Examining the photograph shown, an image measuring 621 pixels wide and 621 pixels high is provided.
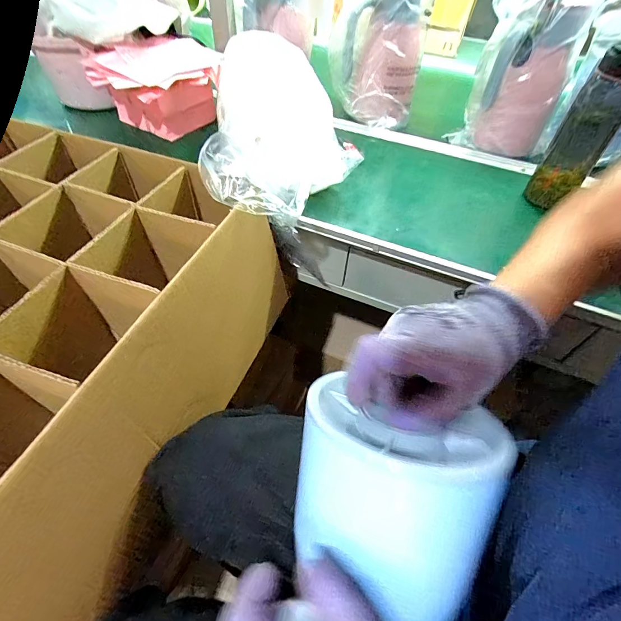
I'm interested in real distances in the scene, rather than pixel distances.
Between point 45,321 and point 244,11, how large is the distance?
0.761 meters

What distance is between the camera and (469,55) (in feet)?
5.225

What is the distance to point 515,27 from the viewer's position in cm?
63.9

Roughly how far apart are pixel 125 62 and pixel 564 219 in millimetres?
757

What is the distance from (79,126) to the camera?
0.840m

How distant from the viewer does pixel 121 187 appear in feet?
1.919

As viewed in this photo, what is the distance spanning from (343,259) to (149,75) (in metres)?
0.502

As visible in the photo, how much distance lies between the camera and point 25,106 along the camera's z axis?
1251mm

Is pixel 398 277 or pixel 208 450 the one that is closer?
pixel 208 450

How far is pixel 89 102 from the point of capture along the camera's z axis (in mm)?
781

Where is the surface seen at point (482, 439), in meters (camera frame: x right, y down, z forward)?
(0.117, 0.088, 0.244)

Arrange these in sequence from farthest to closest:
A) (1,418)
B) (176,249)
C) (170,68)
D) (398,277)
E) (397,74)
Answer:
(397,74) → (170,68) → (398,277) → (176,249) → (1,418)

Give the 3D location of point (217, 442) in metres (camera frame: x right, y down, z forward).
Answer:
(-0.097, 0.138, 0.374)

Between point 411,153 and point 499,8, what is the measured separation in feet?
1.085

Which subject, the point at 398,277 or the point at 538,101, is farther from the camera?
the point at 538,101

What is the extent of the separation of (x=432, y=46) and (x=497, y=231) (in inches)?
45.32

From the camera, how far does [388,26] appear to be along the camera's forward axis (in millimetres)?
742

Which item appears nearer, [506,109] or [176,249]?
[176,249]

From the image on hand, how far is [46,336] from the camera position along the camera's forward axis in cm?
38.8

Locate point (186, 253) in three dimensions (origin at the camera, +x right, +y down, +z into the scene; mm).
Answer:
(-167, -77, 483)

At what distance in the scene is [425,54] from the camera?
1367mm

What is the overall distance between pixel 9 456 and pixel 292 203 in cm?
44.6

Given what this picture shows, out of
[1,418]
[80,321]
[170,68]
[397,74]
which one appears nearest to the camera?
[1,418]
